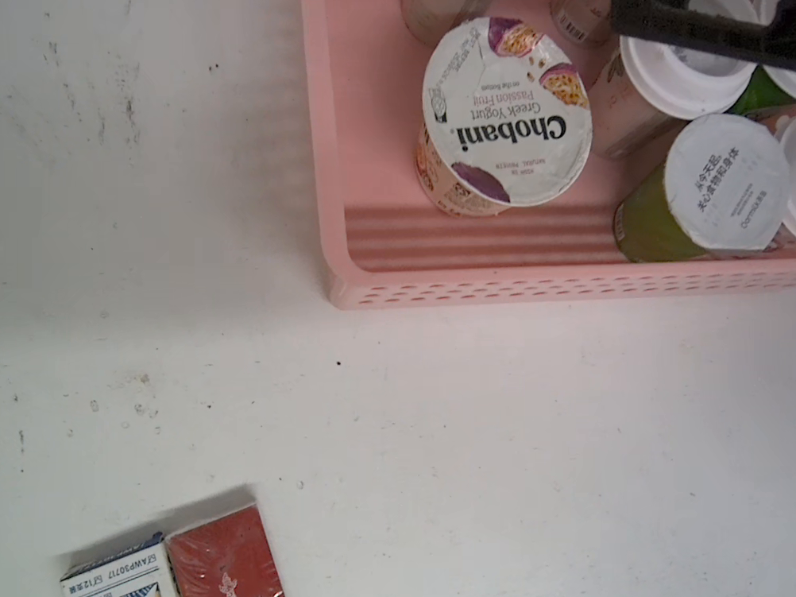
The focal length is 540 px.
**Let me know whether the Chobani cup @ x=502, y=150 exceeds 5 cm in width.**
Yes

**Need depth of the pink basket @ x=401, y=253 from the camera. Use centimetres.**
I'd estimate 31.6 cm.

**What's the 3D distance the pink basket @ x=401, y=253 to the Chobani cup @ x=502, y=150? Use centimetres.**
About 7.7 cm apart.

